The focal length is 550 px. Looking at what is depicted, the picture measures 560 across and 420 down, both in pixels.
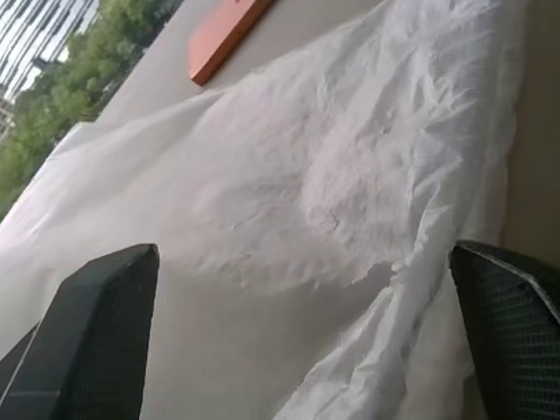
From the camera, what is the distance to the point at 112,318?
7.3 cm

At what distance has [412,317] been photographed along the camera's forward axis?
8.8 cm

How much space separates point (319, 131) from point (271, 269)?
4.7 cm

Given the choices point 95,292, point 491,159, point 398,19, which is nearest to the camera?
point 95,292

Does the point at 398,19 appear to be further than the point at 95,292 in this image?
Yes

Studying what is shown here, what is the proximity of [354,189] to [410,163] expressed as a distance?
0.019m

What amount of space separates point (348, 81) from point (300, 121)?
18mm

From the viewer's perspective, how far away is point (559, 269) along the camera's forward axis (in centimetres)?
8.0

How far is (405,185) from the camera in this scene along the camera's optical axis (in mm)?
115

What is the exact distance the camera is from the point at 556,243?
8.8 cm

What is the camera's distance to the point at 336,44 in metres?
0.175

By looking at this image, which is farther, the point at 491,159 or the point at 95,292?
the point at 491,159

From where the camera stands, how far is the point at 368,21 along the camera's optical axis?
16.8 cm

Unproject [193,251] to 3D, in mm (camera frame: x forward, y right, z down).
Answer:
(154, -25, 12)

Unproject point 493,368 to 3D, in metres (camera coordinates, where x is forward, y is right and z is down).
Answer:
(0.084, 0.032, 0.024)

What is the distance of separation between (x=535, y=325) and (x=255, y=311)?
66 millimetres

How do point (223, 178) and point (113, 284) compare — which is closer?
point (113, 284)

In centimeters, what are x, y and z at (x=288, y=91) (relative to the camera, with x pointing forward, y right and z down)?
(17.7, 0.2, -3.8)

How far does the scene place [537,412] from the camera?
0.072m

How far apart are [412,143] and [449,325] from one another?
42mm

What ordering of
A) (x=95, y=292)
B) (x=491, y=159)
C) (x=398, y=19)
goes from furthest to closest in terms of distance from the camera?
(x=398, y=19), (x=491, y=159), (x=95, y=292)

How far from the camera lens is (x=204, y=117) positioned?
0.670 feet
